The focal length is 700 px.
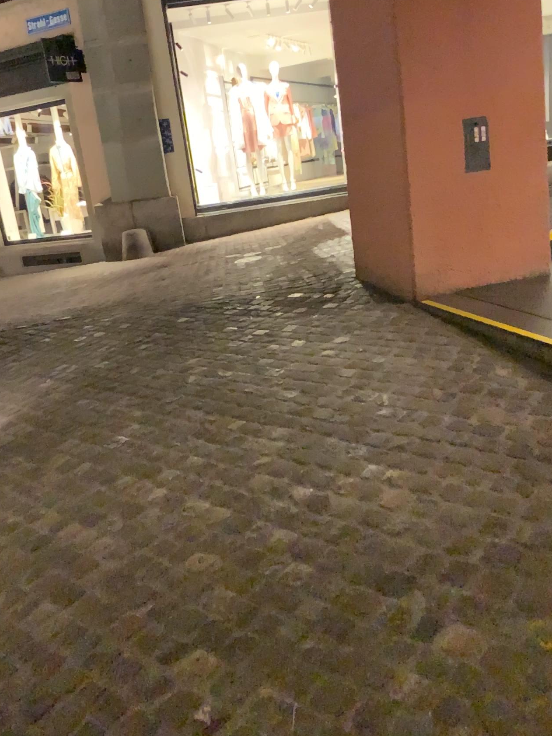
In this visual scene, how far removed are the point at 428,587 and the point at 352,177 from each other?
3196 millimetres

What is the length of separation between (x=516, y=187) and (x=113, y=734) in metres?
3.71

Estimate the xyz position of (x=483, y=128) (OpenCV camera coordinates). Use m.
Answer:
(1.23, -1.41, 4.09)

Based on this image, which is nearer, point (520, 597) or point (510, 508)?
point (520, 597)

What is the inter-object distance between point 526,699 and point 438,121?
10.9 ft

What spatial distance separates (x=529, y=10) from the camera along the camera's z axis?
3.95 metres

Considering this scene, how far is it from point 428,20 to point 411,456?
2.66m

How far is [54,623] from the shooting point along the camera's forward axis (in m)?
2.08

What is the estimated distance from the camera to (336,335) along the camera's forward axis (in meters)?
3.97

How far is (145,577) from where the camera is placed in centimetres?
220

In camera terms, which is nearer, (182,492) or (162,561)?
(162,561)

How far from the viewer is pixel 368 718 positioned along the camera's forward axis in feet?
5.09

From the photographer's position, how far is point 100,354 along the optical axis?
4.46m

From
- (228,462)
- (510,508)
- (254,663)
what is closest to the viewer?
(254,663)

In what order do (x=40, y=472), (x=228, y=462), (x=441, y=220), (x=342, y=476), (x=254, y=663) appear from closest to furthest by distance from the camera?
(x=254, y=663) → (x=342, y=476) → (x=228, y=462) → (x=40, y=472) → (x=441, y=220)

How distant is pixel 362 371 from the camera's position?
11.1 feet

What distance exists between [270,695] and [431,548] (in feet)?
2.14

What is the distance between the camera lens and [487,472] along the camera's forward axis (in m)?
2.34

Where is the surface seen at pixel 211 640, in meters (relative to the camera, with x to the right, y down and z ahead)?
(-0.17, 0.73, 1.88)

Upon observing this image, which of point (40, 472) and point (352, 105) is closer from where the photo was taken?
point (40, 472)

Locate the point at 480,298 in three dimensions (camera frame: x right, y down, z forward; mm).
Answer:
(1175, -397, 4012)

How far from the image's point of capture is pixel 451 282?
4292 mm

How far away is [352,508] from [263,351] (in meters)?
1.74
